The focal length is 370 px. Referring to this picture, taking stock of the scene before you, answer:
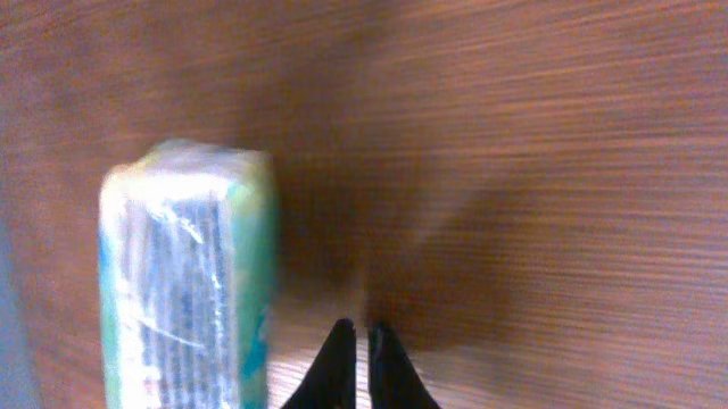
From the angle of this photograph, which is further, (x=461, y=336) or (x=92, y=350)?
(x=92, y=350)

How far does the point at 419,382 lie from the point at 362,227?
0.043 metres

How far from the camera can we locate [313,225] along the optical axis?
106mm

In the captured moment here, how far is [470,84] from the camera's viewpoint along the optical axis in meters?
0.080

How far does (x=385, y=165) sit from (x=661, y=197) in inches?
2.20

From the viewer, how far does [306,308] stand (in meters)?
0.111

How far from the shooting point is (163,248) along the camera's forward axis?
0.253ft

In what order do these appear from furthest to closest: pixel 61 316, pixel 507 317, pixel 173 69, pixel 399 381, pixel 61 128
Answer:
pixel 61 316 → pixel 61 128 → pixel 173 69 → pixel 507 317 → pixel 399 381

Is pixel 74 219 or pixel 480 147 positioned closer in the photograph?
pixel 480 147

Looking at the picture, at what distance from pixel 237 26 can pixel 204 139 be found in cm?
3.7

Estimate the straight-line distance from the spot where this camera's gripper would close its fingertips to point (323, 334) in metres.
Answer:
0.019

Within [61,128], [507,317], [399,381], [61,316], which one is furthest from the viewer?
[61,316]

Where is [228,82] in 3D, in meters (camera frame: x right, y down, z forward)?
(-0.041, -0.038, 0.114)

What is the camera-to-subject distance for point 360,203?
97mm

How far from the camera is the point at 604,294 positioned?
7.3 cm

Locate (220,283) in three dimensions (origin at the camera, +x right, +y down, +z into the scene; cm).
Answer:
(-2.9, 1.7, 7.7)

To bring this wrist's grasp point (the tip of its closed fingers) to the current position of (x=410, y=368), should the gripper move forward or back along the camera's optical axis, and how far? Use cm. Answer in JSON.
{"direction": "back", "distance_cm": 2.7}

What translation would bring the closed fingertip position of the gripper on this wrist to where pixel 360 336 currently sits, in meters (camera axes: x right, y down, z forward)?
(0.000, 0.003, 0.008)

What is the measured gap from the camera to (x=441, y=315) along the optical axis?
0.297 ft

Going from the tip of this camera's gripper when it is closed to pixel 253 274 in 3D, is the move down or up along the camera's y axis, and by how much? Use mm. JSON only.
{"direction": "up", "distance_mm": 19}

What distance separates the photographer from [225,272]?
0.252 feet

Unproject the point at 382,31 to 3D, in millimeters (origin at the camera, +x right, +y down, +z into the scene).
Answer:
(5, -41, 88)

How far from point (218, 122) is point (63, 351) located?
0.179m

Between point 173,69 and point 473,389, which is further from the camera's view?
point 173,69

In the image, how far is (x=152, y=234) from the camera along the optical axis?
7.7cm

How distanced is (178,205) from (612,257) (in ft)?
0.287
